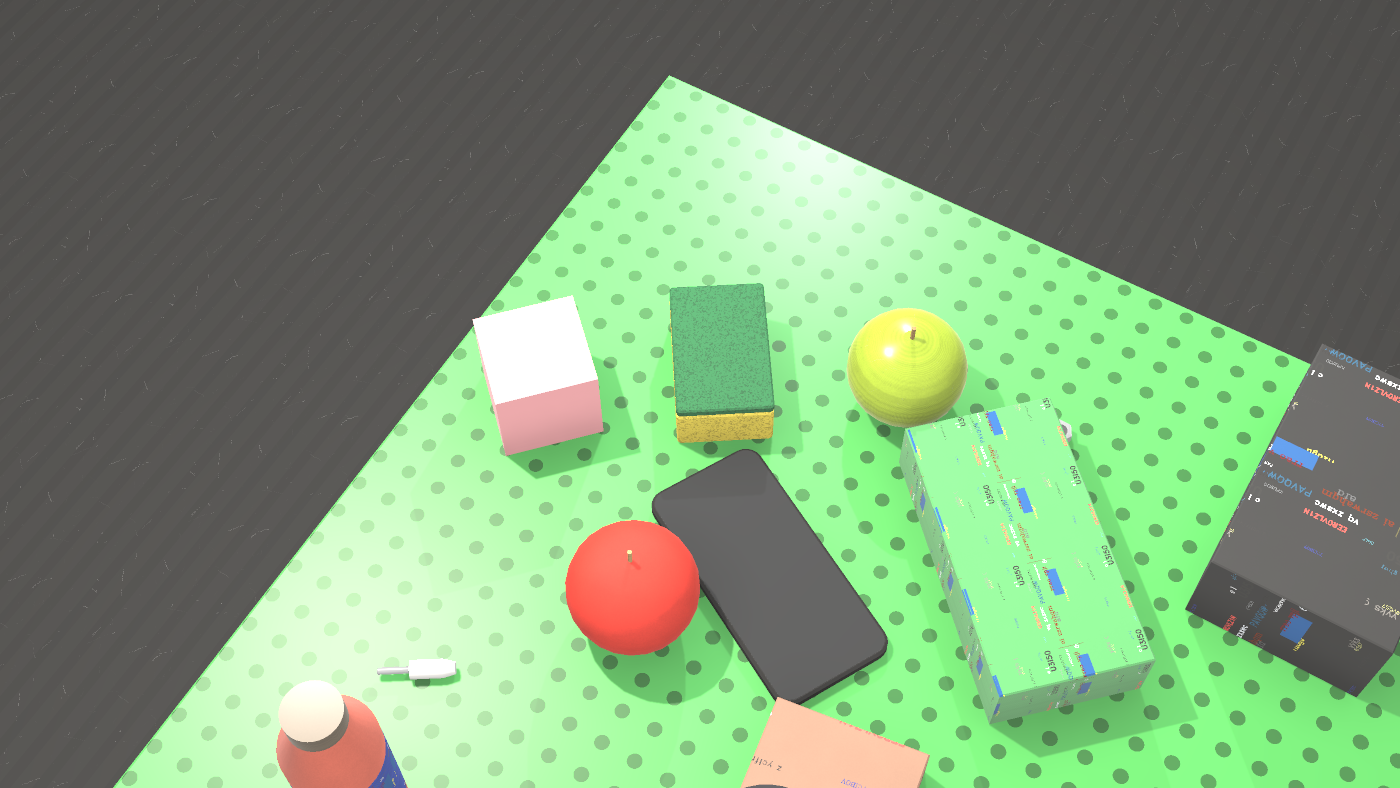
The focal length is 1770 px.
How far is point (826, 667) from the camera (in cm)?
96.5
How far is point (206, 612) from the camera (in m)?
1.72
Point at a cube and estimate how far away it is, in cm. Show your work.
Location: (539, 375)
Edges: (523, 307), (557, 442)
Size in the image = sqrt((557 - 523)^2 + (442 - 307)^2) = 139 px
Actual size ≈ 8.2 cm
Depth = focal length * actual size / size in the image = 1770 * 8.2 / 139 = 104.4 cm
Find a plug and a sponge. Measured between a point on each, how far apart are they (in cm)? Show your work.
Plug: at (423, 669), depth ≈ 96.3 cm
Sponge: at (721, 363), depth ≈ 103.0 cm
Gap across the image ≈ 23.4 cm
Depth gap = 103.0 - 96.3 = 6.7 cm
Distance = sqrt(gap across the image^2 + depth gap^2) = sqrt(23.4^2 + 6.7^2) = 24.3 cm
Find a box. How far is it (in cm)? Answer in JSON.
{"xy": [1319, 531], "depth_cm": 94.4}
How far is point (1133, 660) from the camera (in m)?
0.93
